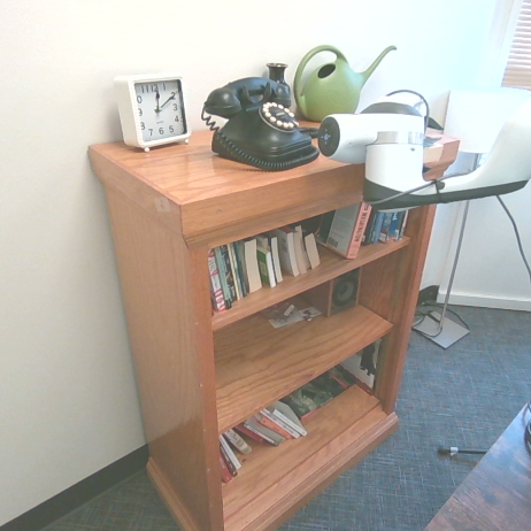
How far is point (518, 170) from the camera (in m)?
0.66
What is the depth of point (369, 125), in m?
0.76
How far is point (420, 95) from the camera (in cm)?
89.0
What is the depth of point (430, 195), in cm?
73.7
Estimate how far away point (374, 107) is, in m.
0.77
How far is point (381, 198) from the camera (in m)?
0.76
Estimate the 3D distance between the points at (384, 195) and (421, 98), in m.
0.27
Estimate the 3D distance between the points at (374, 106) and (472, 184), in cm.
21.2
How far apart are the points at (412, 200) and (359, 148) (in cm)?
13.4
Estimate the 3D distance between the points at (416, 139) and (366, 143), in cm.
8.2
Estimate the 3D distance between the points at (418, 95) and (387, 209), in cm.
26.5
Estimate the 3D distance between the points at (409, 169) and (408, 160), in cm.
1.5
